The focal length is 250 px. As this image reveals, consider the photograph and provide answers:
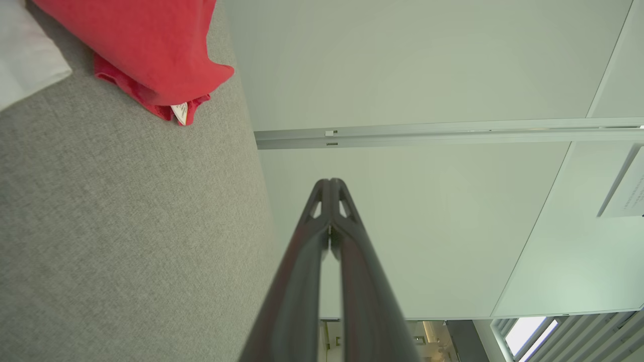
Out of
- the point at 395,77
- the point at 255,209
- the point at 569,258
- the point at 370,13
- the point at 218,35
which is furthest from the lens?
the point at 569,258

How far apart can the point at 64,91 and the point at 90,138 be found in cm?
2.7

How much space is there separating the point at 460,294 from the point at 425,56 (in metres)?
1.03

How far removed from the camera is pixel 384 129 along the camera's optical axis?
71.7cm

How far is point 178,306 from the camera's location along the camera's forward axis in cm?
20.6

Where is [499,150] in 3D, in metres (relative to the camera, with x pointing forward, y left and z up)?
(0.732, -0.543, 0.068)

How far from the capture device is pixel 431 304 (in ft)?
3.69

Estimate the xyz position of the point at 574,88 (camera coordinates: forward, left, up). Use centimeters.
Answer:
(62.2, -68.0, 22.4)

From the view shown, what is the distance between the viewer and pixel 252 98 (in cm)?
69.7

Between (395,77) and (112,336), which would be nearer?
(112,336)

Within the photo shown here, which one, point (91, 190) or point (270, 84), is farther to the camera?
point (270, 84)

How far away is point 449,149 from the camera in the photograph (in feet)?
2.43

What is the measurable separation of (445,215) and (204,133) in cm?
86.3

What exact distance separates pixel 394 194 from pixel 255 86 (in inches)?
22.05

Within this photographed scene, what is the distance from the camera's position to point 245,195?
35.2cm

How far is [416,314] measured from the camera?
1166 millimetres

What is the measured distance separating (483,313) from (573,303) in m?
0.45

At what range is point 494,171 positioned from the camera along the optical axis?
2.529ft

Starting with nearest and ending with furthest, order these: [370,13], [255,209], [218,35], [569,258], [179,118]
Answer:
[179,118]
[218,35]
[255,209]
[370,13]
[569,258]

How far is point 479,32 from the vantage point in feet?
1.89

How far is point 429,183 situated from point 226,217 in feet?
2.30

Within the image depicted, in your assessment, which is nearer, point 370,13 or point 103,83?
point 103,83

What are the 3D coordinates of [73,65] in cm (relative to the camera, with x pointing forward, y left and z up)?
(12.8, 13.8, 5.9)
